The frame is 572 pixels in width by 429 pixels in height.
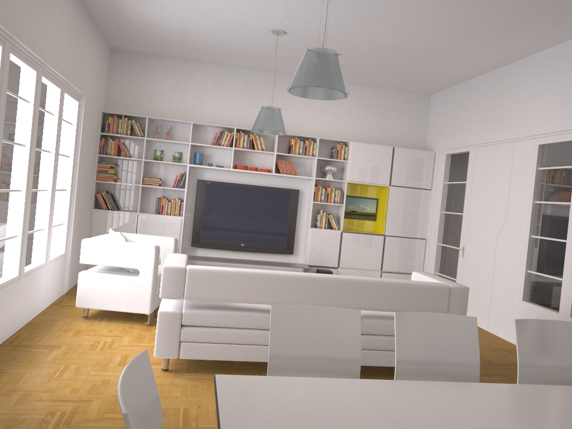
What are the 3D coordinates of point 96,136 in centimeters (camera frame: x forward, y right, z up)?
(719, -275, 99)

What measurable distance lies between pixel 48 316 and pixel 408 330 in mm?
4044

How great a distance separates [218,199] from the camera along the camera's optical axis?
7.90m

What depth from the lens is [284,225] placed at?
8.10m

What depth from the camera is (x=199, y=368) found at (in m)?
4.07

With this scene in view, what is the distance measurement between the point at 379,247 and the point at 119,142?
14.5ft

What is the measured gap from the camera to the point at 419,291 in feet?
13.9

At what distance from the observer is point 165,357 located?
3.87m

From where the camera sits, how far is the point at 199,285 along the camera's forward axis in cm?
390

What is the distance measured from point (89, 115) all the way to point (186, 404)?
15.1 ft

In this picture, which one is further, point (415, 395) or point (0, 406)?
point (0, 406)

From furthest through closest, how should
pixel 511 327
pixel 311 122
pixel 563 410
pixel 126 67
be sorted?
pixel 311 122, pixel 126 67, pixel 511 327, pixel 563 410

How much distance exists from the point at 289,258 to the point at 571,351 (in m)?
5.67

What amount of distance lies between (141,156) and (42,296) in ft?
10.0

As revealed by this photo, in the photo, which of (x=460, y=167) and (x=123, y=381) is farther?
(x=460, y=167)

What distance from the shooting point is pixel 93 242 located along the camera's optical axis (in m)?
5.10

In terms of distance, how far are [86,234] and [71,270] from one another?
31.6 inches

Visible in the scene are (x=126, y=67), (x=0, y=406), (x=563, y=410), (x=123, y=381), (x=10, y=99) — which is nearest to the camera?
(x=123, y=381)

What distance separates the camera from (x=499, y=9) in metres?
4.83

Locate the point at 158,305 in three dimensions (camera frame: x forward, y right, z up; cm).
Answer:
(546, -141, -112)

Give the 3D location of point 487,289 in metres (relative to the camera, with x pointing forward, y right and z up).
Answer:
(6.51, 2.65, -1.12)

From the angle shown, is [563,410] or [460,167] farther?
[460,167]

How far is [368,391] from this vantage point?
2009 mm
